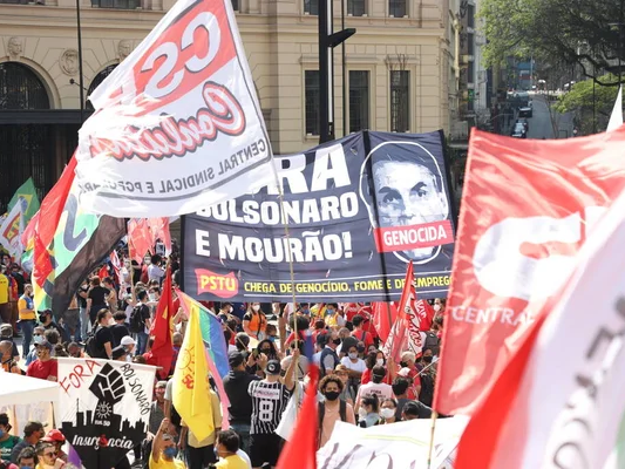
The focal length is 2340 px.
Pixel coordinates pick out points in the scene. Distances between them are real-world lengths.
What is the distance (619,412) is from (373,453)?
537 centimetres

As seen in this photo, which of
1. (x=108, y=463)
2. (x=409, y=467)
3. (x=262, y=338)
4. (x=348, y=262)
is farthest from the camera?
(x=262, y=338)

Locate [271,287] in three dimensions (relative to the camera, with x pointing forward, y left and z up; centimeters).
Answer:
(1878, 33, -43)

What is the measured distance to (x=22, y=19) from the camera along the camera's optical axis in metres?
73.5

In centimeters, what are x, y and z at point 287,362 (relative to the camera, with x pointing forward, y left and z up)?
(1862, 20, -102)

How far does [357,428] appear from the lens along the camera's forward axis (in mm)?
12977

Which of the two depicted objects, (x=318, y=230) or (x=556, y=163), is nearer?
(x=556, y=163)

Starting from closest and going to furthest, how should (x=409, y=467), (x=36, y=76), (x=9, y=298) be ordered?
(x=409, y=467)
(x=9, y=298)
(x=36, y=76)

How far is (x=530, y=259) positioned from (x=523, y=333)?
47 cm

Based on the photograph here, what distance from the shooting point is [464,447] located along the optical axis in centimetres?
759

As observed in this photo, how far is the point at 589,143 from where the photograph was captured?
848 cm

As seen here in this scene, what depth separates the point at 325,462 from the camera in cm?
1256

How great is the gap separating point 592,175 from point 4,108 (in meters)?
65.6

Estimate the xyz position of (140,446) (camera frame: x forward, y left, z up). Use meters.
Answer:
(18.56, 1.37, -1.68)

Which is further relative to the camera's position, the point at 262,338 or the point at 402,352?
the point at 262,338

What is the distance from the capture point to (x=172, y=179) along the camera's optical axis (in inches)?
625

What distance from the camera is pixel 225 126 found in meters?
16.0

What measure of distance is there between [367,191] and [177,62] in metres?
3.97

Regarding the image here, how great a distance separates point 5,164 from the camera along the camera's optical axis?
7450 centimetres

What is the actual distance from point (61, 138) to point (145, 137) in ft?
198

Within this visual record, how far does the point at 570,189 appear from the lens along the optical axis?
27.4 feet

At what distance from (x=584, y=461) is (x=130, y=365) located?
10.3m

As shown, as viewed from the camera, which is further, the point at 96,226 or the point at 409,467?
the point at 96,226
